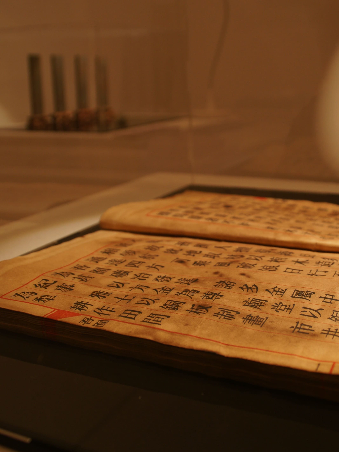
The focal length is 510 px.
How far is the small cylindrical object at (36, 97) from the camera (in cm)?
144.9
